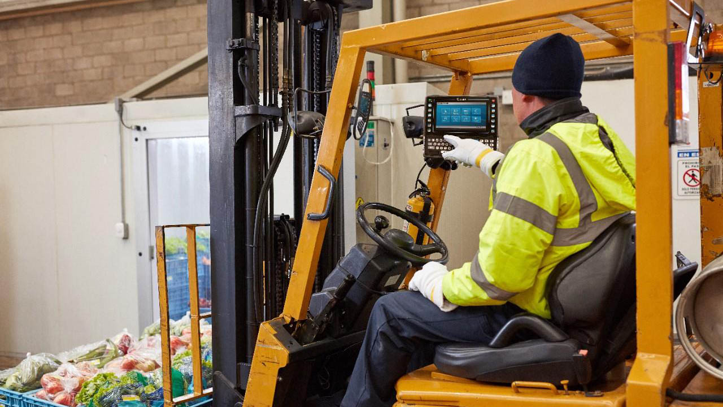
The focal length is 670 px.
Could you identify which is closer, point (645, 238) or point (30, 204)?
point (645, 238)

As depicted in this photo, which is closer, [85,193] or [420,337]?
[420,337]

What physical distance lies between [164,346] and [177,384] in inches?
19.4

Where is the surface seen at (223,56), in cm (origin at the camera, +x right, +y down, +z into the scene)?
(-73, -78, 353)

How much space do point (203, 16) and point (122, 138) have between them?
3.66 m

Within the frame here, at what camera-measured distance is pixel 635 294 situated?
235 centimetres

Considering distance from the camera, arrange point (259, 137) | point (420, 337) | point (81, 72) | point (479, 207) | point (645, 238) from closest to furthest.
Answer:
1. point (645, 238)
2. point (420, 337)
3. point (259, 137)
4. point (479, 207)
5. point (81, 72)

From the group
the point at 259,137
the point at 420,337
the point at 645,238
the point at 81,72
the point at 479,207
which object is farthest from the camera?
the point at 81,72

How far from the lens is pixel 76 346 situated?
25.3 ft

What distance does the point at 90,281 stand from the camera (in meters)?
7.65

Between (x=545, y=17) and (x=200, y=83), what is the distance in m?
8.75

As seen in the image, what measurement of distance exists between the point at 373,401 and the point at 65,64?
34.4 ft

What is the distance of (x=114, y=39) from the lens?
1095 cm

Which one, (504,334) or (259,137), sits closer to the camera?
(504,334)

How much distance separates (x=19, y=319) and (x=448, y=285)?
735cm

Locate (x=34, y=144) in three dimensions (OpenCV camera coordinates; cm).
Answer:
(-389, -70, 795)

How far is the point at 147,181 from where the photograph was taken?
7.25 metres

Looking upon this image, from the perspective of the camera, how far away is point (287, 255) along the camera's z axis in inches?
146

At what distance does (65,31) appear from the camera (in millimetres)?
11242

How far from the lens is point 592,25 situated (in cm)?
269

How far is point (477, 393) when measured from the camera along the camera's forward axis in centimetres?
233

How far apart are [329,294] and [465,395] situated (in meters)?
0.85

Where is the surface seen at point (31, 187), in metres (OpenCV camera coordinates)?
(-3.94, -0.19, 7.97)
